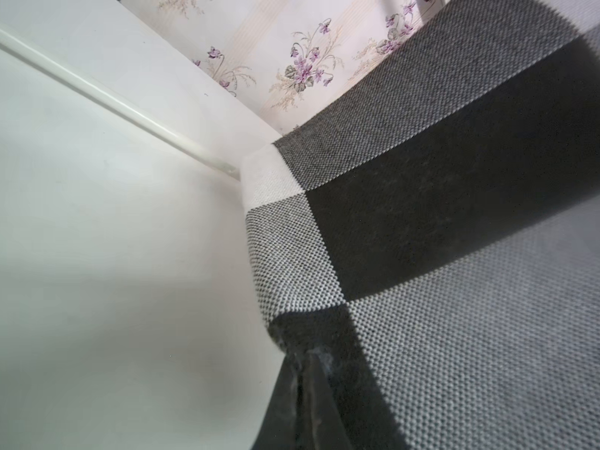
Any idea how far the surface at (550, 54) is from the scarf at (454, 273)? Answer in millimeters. approximately 110 mm
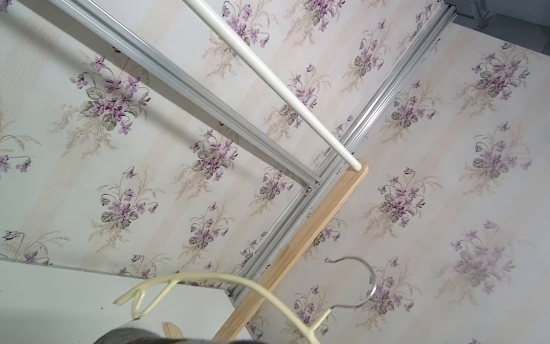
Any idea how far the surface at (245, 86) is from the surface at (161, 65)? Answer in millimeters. approximately 195 mm
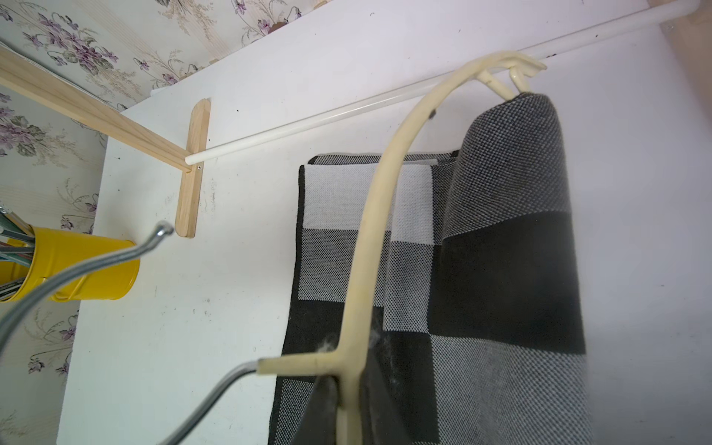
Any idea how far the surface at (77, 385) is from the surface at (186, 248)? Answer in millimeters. approximately 273 mm
